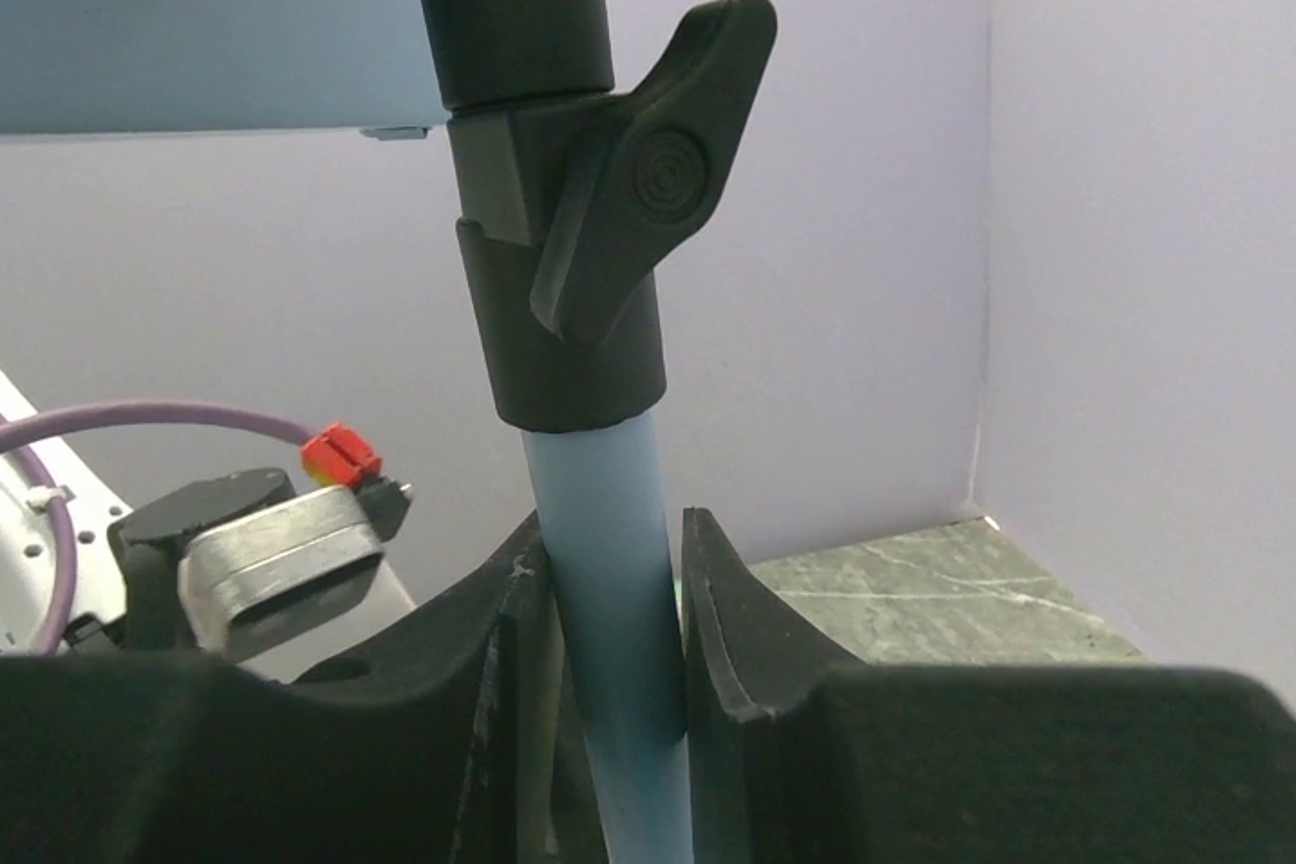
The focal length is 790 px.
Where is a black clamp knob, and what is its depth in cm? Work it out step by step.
Pixel: (649, 163)
Endpoints: (598, 120), (715, 208)
Span in the image = √((715 − 598)² + (208 − 120)²) = 146 px
Physical span ≈ 1.8 cm
Depth = focal length × physical span ÷ span in the image = 790 × 1.8 ÷ 146 = 9.7 cm
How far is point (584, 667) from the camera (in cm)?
12.7
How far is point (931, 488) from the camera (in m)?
0.854
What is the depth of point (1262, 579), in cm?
50.3
